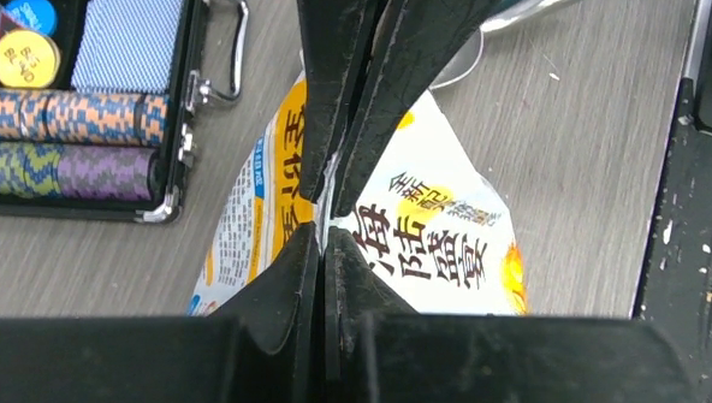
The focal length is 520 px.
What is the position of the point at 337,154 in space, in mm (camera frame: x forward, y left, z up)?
(128, 5, 12)

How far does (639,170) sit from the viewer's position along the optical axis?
41.3cm

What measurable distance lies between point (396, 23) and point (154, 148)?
1.059 ft

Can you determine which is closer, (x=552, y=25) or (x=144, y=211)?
(x=144, y=211)

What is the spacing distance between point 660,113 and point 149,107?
1.310 ft

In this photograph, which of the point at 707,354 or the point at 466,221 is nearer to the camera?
the point at 466,221

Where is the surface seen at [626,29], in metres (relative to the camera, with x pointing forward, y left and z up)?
(0.441, -0.227, 0.145)

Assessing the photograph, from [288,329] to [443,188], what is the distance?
5.47 inches

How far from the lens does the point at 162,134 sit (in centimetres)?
37.2

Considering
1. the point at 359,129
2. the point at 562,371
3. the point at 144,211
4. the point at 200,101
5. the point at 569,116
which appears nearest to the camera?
the point at 562,371

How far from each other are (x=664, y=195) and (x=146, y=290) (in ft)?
1.32

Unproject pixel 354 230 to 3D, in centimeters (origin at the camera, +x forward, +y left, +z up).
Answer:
(16.6, 0.1, -0.9)

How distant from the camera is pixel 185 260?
15.46 inches

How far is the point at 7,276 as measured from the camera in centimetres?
38.8

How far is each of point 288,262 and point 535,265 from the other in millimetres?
322

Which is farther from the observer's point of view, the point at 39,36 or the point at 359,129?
the point at 39,36

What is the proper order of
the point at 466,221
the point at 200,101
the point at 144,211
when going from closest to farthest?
1. the point at 466,221
2. the point at 144,211
3. the point at 200,101

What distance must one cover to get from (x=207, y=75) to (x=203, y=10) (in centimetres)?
5.3

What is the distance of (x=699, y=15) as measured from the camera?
444 millimetres

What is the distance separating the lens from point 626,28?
0.44 meters

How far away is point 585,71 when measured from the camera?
0.43 metres

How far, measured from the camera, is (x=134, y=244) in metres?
0.40

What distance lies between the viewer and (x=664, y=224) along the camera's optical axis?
0.40 m
